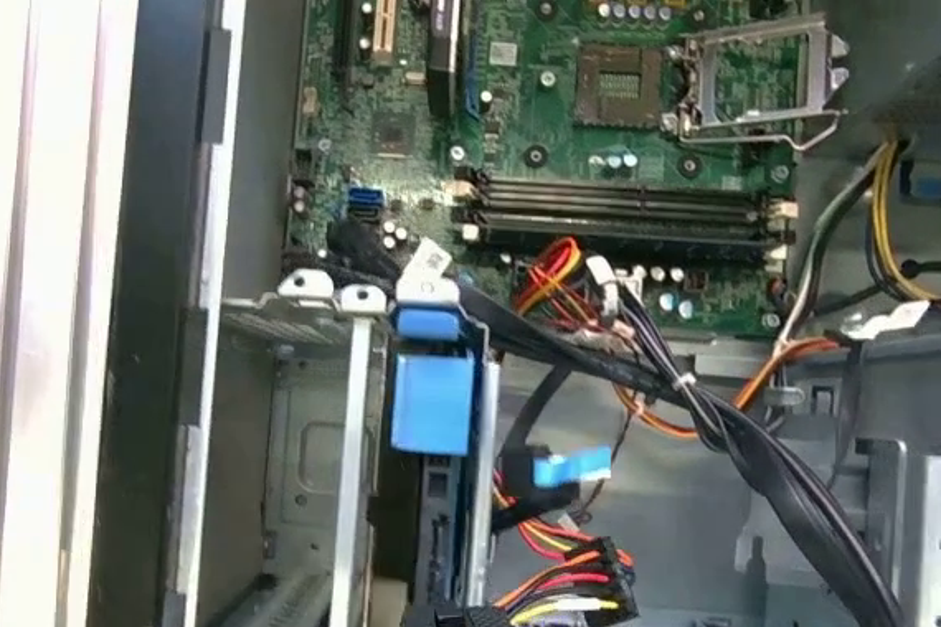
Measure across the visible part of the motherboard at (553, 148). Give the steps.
Physical size ≈ 24.4 cm
Edges: (295, 137), (793, 160)
Apparent size = sqrt((793 - 295)^2 + (160 - 137)^2) = 499 px
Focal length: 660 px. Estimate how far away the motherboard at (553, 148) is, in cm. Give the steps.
Distance from the camera = focal length * physical size / apparent size = 660 * 24.4 / 499 = 32.3 cm
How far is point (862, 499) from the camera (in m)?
0.248
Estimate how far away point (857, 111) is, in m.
0.281
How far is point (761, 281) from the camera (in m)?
0.316
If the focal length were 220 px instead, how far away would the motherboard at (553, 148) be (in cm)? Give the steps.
Distance from the camera = focal length * physical size / apparent size = 220 * 24.4 / 499 = 10.8 cm
